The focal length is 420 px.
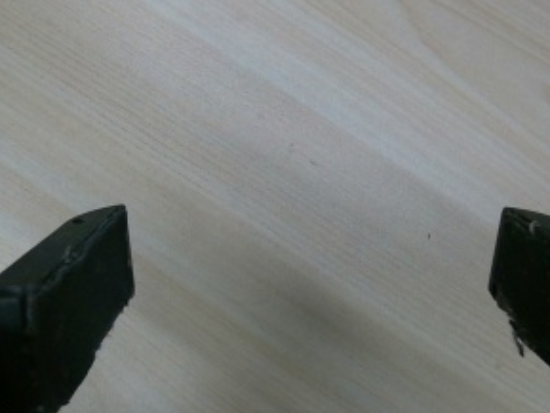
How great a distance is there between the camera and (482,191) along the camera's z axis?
160 millimetres

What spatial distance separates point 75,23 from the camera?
0.521 feet

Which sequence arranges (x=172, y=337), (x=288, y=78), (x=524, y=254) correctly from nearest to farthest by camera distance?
1. (x=524, y=254)
2. (x=172, y=337)
3. (x=288, y=78)

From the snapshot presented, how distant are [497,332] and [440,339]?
0.072 ft

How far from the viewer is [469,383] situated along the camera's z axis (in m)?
0.145

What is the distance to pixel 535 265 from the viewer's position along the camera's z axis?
78 mm

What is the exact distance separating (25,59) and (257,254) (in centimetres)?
11.4

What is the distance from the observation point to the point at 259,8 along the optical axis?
0.167 meters

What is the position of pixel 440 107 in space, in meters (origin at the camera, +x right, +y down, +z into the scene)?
(0.067, -0.040, 0.165)

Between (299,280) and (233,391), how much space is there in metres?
0.043

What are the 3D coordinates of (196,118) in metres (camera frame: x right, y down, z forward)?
(-0.029, -0.033, 0.156)

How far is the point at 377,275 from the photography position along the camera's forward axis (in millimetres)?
150

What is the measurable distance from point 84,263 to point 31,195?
0.293ft

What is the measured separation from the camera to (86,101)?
6.03 inches

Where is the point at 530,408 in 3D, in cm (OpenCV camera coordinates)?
(8.9, 7.1, 14.5)

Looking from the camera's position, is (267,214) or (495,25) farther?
(495,25)

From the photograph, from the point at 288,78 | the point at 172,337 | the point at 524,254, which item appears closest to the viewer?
the point at 524,254

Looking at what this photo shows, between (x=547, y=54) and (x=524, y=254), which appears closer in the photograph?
(x=524, y=254)

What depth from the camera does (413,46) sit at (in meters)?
0.170

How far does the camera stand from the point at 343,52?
6.55 inches

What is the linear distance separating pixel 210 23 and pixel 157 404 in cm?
14.1

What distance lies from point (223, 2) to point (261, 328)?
0.128 metres
